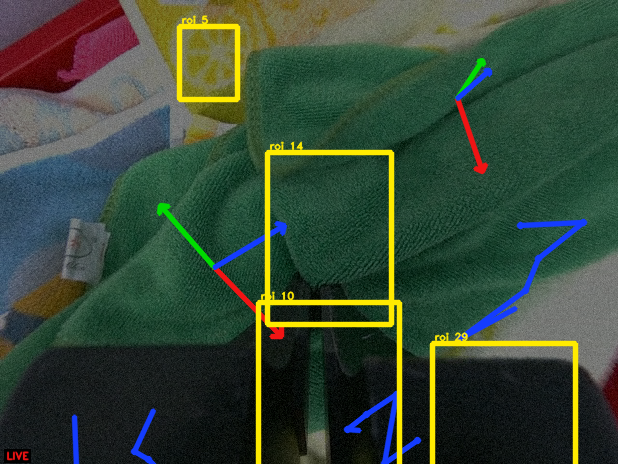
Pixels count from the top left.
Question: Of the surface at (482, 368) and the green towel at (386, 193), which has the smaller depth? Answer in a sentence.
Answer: Of the surface at (482, 368) and the green towel at (386, 193), nearest the camera position is the surface at (482, 368).

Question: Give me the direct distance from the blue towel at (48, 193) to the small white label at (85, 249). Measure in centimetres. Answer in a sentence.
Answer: Taking depth into account, the blue towel at (48, 193) and the small white label at (85, 249) are 4.0 cm apart.

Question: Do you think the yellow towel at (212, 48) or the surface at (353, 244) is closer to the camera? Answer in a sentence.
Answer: In the depth comparison of the yellow towel at (212, 48) and the surface at (353, 244), the closer one is the surface at (353, 244).

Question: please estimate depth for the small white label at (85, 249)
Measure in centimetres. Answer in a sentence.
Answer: The camera sees the small white label at (85, 249) at a depth of 15.0 cm.

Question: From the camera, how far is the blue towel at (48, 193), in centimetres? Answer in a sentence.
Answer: The camera is separated from the blue towel at (48, 193) by 16.7 cm.

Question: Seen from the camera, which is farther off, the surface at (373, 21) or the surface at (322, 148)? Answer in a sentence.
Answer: Seen from the camera, of the surface at (373, 21) and the surface at (322, 148) the further one is the surface at (373, 21).

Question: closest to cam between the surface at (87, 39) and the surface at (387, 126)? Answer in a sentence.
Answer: Comparing how far the surface at (87, 39) and the surface at (387, 126) are from the camera, the nearer is the surface at (387, 126).

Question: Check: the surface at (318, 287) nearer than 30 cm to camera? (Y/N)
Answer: Y

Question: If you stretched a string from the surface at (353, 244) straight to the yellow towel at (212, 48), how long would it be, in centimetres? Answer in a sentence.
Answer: Measured in 3D, the distance from the surface at (353, 244) to the yellow towel at (212, 48) is 11.2 cm.

